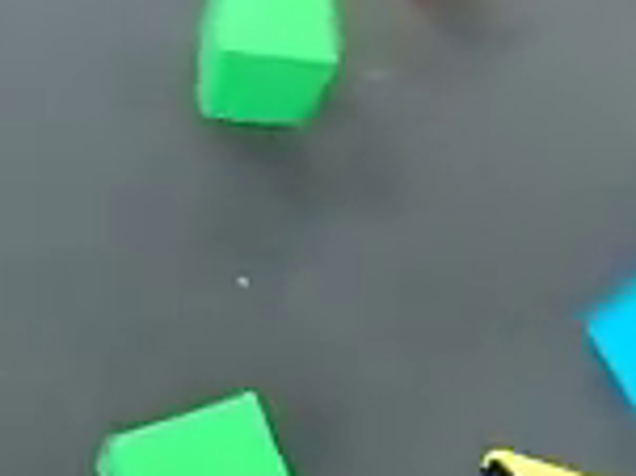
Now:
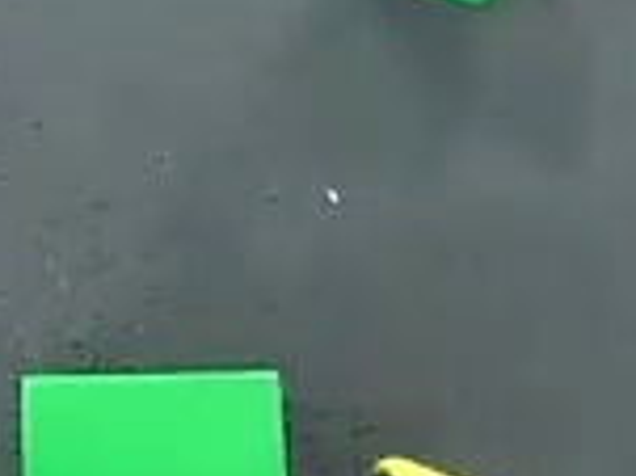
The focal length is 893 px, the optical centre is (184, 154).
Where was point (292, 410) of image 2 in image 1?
[270, 414]
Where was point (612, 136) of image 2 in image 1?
[420, 188]
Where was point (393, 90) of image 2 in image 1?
[261, 205]
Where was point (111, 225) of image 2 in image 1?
[108, 348]
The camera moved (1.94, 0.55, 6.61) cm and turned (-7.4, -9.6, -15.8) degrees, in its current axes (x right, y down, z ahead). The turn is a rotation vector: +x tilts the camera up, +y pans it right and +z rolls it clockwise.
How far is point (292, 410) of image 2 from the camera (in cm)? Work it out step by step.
Match in image 1: (270, 414)
Lens distortion: too large to triangulate
Depth ≈ 13.0 cm
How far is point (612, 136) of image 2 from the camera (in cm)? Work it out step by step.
Match in image 1: (420, 188)
Lens distortion: too large to triangulate
Depth ≈ 15.6 cm
